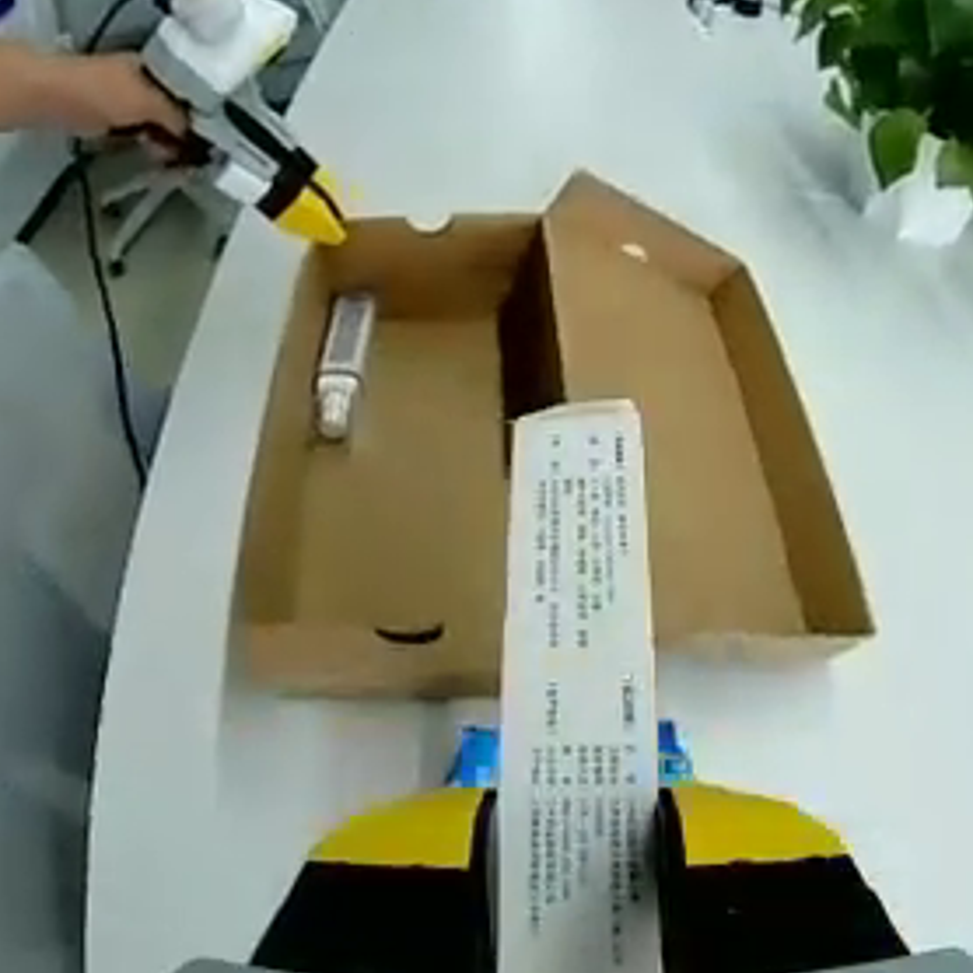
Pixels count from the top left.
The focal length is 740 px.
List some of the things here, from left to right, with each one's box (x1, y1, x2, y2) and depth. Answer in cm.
open cardboard box: [234, 175, 875, 700], 40.2 cm
white tube: [315, 294, 378, 441], 48.1 cm
blue plastic packet: [448, 721, 693, 788], 30.2 cm

